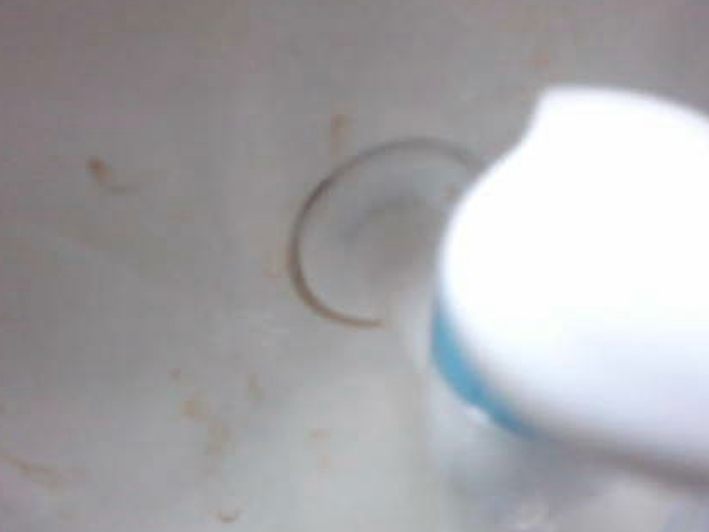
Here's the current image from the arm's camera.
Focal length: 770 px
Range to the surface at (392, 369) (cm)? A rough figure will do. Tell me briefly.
From the viewpoint of this photo, the surface at (392, 369) is 13 cm away.
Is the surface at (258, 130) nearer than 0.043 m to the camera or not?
no
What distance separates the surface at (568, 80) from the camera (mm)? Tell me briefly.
The z-distance from the camera to the surface at (568, 80) is 110 mm.
